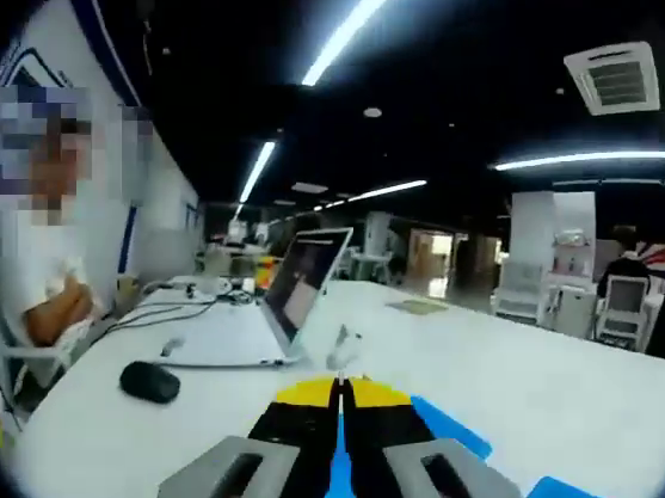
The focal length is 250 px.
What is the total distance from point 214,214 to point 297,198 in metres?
2.077

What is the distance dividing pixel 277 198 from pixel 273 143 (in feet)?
5.802

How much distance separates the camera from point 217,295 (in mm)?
792

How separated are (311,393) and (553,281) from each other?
3.875m

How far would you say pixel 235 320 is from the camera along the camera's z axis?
0.568m

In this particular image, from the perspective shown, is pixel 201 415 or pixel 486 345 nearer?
pixel 201 415

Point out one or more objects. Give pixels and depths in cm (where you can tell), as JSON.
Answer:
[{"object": "mouse", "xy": [149, 382], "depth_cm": 22.7}, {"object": "laptop", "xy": [299, 286], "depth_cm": 51.2}, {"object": "blue bin", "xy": [448, 430], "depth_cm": 18.0}, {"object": "seated person", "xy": [42, 281]}]

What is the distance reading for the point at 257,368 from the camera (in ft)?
1.238

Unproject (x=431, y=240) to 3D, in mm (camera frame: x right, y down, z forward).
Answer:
(1945, -176, 4706)

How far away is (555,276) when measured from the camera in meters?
2.442

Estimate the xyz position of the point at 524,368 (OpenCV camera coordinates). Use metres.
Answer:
(0.397, 0.244, 0.365)

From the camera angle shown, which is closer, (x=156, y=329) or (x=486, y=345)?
(x=156, y=329)

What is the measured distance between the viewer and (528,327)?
0.639 meters

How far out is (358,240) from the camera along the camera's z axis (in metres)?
5.099

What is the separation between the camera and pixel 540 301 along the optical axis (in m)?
1.634

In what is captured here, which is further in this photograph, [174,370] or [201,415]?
[174,370]

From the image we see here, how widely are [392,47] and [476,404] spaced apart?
8.013 feet

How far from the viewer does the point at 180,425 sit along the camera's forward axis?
7.71 inches
